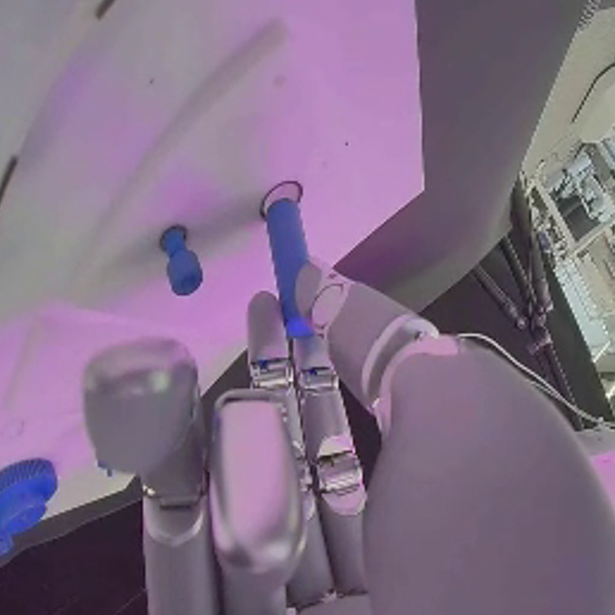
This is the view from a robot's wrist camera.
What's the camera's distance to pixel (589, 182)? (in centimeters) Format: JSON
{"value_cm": 243.1}
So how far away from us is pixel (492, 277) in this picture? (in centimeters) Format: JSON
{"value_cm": 61.9}
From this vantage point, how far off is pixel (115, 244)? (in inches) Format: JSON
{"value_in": 4.7}
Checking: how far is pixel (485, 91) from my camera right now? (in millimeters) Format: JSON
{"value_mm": 178}
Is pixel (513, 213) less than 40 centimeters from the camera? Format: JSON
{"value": false}
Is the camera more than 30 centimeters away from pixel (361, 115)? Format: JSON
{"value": false}
